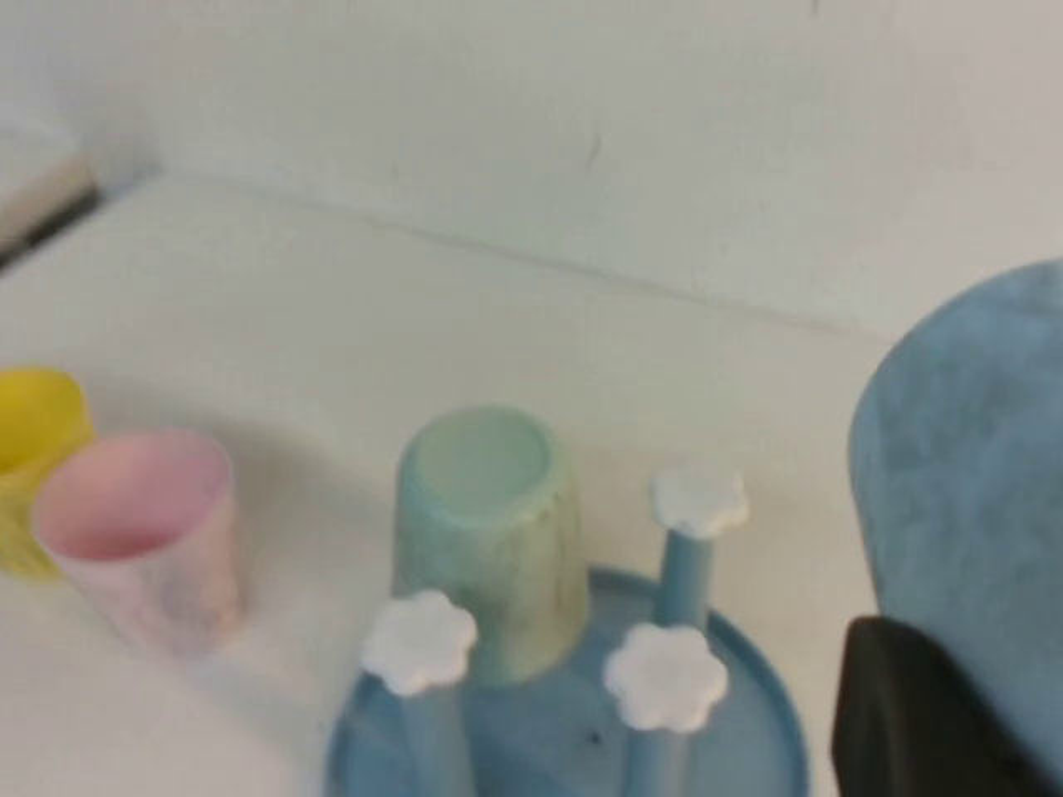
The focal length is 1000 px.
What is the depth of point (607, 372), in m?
0.581
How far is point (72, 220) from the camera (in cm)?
83.1
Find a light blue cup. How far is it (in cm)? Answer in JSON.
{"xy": [489, 507], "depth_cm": 31.2}
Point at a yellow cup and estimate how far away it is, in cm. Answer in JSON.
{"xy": [45, 422], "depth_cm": 46.5}
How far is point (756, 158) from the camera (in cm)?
54.5
